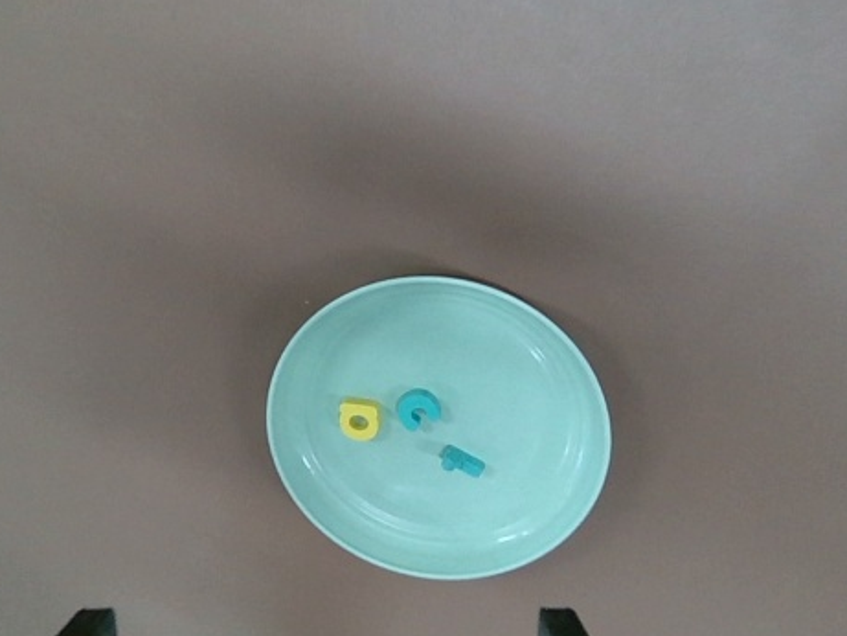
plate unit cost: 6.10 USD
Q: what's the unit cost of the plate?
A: The plate's unit cost is 6.10 USD.
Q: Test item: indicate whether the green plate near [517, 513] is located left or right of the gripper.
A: right
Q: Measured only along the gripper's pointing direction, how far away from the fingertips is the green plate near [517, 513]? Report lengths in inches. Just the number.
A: 10.5
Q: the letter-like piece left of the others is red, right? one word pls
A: Yellow
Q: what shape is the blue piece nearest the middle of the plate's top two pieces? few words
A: Curved, like a letter C
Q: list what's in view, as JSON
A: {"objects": ["plate", "yellow letter-shaped piece", "blue curved piece", "small blue piece", "two dark gripper tips"]}
